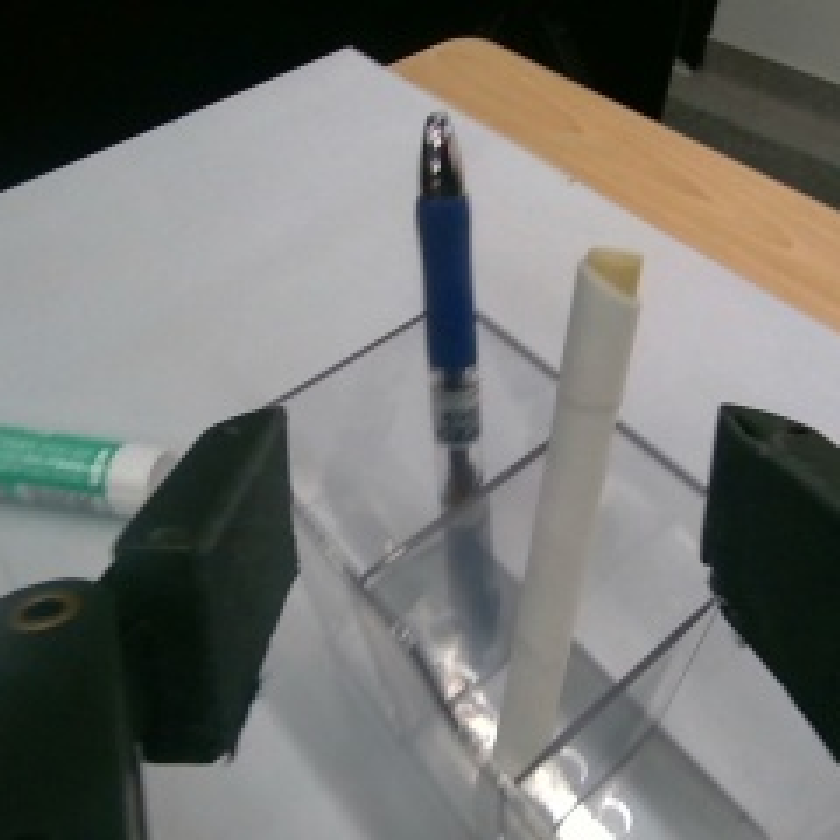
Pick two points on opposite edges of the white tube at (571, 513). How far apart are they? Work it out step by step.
Actual span ≈ 1.2 cm
Edges: (535, 507), (594, 518)
Apparent span = √((594 - 535)² + (518 - 507)²) = 60 px
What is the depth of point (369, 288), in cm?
33.6
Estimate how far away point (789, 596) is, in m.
0.082
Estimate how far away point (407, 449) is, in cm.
19.4
